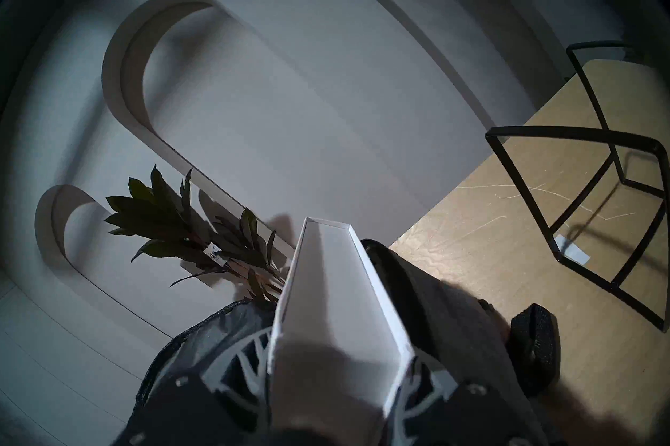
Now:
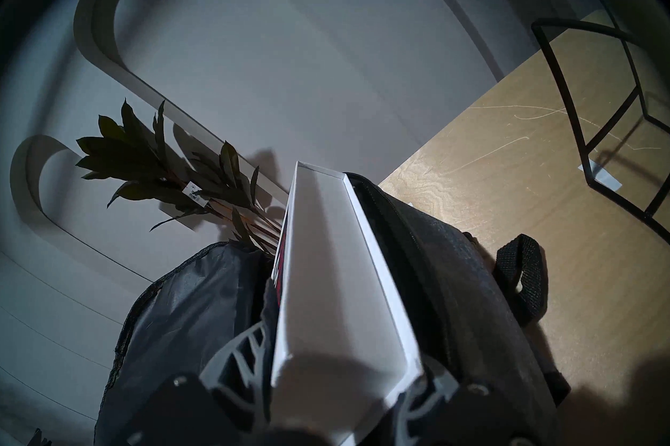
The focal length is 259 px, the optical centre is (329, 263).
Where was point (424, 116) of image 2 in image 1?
[429, 183]
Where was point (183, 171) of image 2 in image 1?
[206, 233]
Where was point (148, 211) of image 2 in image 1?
[170, 268]
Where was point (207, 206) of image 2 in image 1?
[226, 266]
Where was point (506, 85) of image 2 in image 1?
[489, 165]
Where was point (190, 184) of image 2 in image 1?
[211, 245]
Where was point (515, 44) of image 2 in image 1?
[516, 108]
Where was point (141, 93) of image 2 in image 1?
[168, 158]
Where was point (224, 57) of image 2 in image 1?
[246, 132]
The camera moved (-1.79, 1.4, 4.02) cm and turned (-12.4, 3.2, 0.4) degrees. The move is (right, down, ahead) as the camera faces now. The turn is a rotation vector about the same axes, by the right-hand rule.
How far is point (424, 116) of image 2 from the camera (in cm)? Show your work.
Same point in image 1: (429, 183)
Lens distortion: too large to triangulate
Depth by eye ≈ 125.2 cm
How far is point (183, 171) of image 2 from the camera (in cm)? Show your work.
Same point in image 1: (206, 233)
Lens distortion: too large to triangulate
Depth by eye ≈ 127.9 cm
